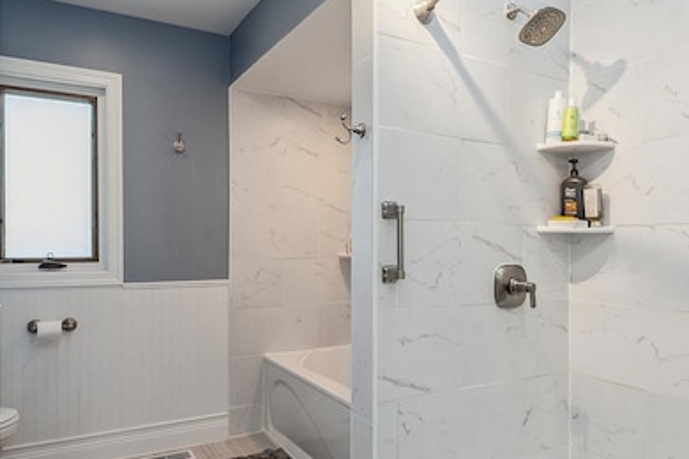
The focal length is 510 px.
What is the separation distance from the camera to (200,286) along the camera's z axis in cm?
312

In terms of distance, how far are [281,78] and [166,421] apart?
2.15 m

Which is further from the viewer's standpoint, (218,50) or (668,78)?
(218,50)

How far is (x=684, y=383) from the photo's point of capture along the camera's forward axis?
1.74 m

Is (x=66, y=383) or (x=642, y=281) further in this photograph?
(x=66, y=383)

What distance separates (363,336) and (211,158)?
6.08 feet

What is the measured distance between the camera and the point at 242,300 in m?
3.22

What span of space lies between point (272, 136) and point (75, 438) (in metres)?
2.10

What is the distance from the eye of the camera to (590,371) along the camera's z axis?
6.68 ft

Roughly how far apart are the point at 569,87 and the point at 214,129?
2.04 m

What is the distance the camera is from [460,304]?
6.05ft

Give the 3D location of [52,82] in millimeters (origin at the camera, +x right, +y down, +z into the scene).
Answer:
(-1617, -816, 2792)

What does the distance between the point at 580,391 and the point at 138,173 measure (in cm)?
254

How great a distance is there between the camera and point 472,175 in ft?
6.15

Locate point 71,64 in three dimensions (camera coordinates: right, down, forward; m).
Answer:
(-1.52, -0.92, 2.82)

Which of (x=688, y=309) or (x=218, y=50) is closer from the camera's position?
(x=688, y=309)

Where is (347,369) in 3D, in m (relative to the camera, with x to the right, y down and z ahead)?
(0.02, 0.92, 3.35)

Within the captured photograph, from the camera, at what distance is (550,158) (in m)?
2.06

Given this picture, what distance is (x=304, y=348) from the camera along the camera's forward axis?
3367mm

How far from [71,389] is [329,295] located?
5.29 feet

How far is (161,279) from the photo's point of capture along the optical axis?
9.92 feet
